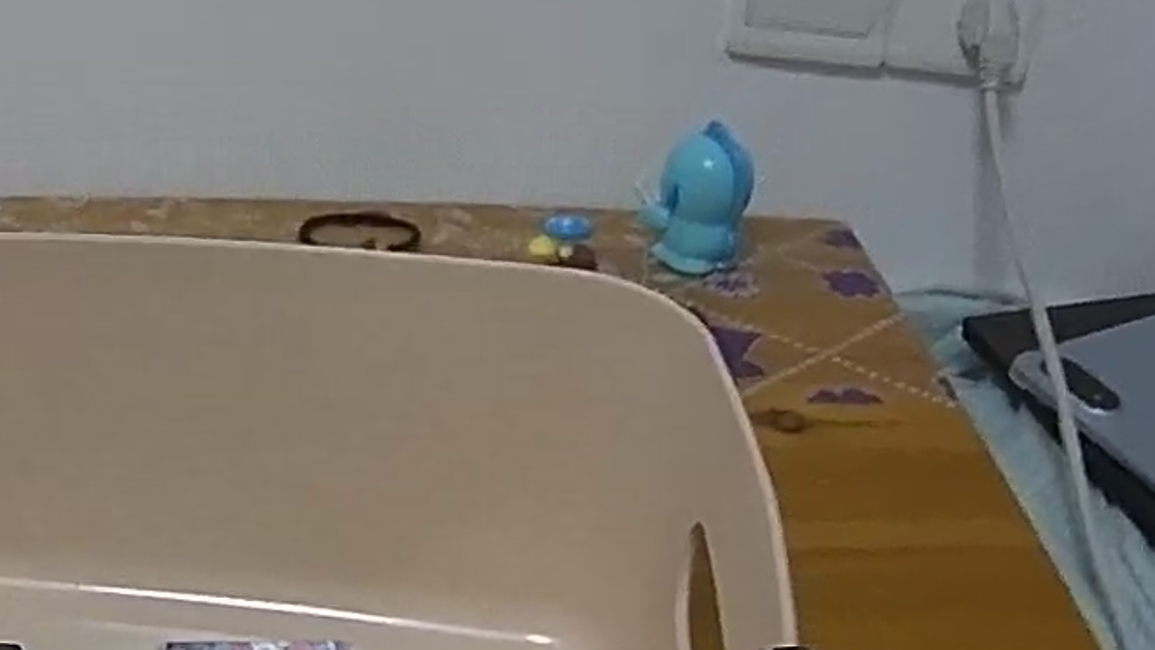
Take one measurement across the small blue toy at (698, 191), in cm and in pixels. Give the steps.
Real size ≈ 7.5 cm
Opposite edges: (680, 272), (715, 121)
Size in pixels = √((715 - 680)² + (272 - 121)²) = 155 px
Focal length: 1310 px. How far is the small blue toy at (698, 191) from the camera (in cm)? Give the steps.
Distance from the camera = focal length · real size / size in pixels = 1310 · 7.5 / 155 = 63.4 cm
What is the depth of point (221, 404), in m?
0.364
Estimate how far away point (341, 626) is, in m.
0.383
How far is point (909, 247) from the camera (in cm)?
70.7
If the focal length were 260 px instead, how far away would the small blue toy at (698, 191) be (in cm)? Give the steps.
Distance from the camera = focal length · real size / size in pixels = 260 · 7.5 / 155 = 12.6 cm
